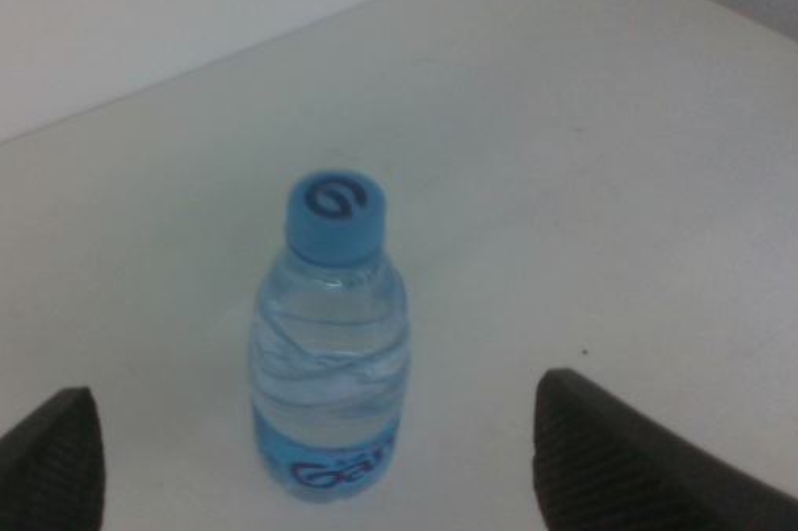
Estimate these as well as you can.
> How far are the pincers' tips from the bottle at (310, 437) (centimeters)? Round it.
Close to 15 cm.
